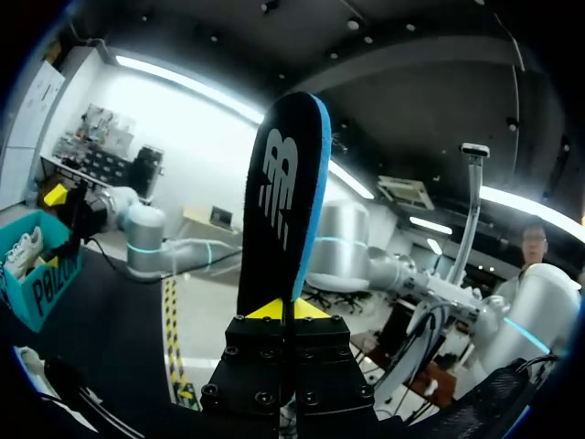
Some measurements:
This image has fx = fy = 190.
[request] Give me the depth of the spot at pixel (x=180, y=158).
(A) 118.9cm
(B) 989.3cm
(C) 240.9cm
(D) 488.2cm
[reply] (C)
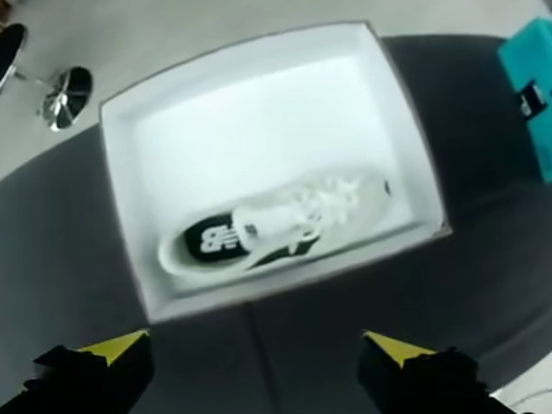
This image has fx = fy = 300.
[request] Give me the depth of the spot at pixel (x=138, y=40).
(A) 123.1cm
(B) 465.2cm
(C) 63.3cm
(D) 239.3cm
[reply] (A)
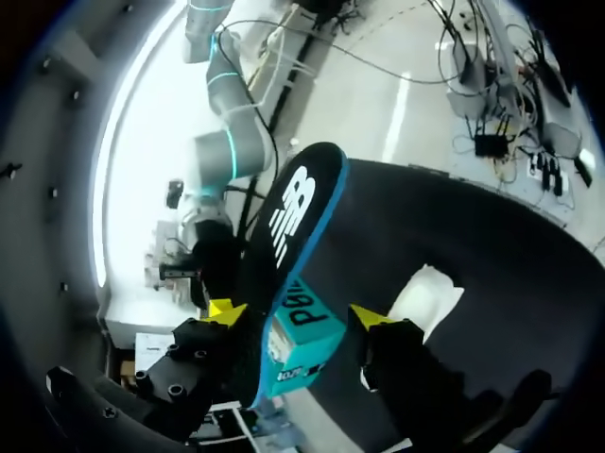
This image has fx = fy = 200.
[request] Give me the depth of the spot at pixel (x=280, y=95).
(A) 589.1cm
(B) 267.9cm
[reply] (B)
